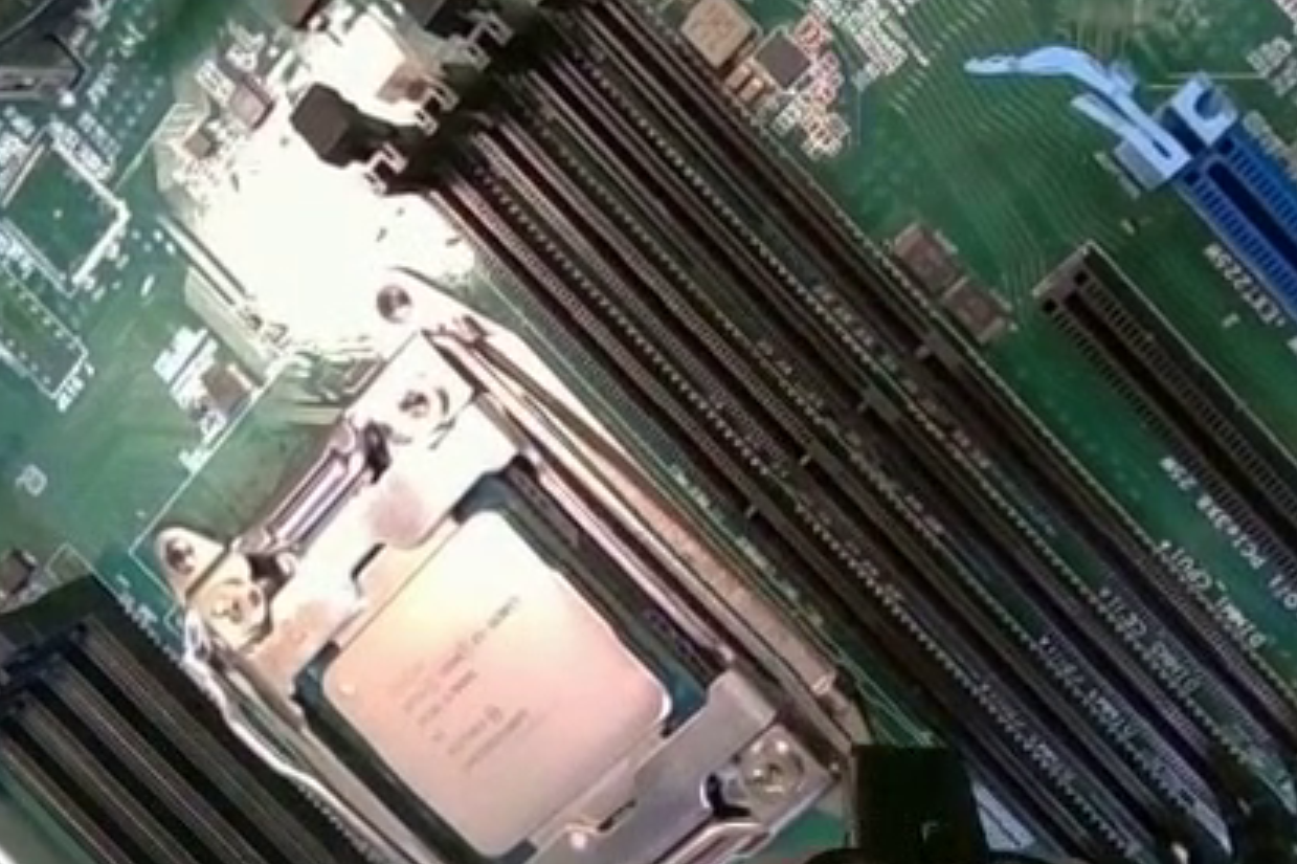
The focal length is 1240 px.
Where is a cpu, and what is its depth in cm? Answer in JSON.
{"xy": [491, 673], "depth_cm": 17.2}
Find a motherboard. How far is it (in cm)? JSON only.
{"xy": [1116, 80], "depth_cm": 12.7}
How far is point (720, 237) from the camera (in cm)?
15.1
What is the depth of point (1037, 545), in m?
0.15
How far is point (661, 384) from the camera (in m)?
0.16
